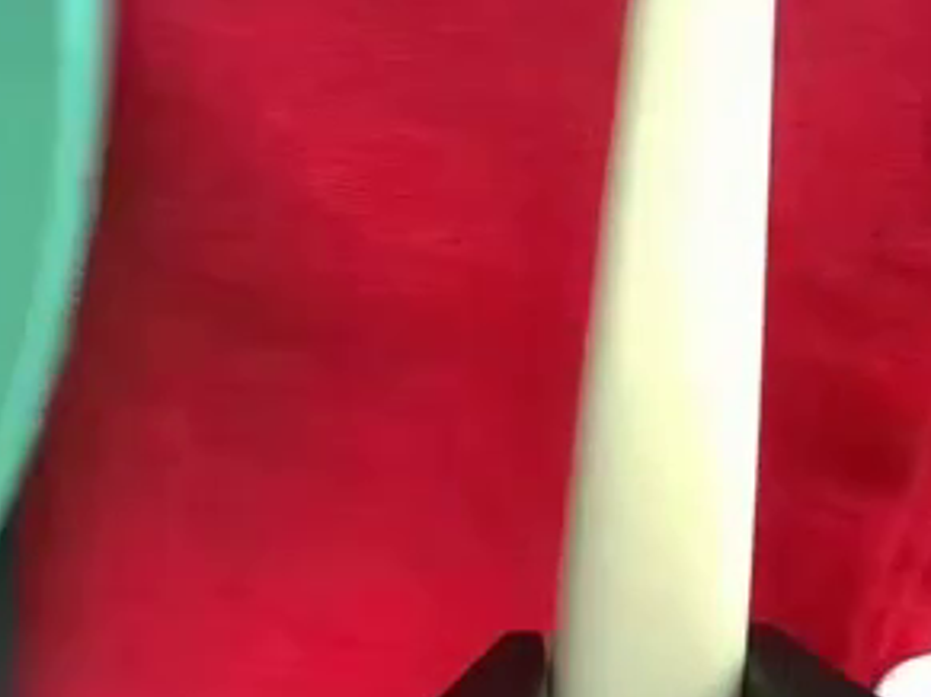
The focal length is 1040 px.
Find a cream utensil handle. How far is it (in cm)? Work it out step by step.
Position in the image: (657, 564)
Edge pixels: (582, 434), (757, 451)
Apparent span = √((757 − 582)² + (451 − 434)²) = 176 px
True span ≈ 1.6 cm
Distance = focal length × true span / apparent span = 1040 × 1.6 / 176 = 9.5 cm
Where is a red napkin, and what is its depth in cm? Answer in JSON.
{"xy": [302, 477], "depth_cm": 13.6}
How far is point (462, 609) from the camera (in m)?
0.142
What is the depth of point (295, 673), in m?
0.149
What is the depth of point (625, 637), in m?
0.093
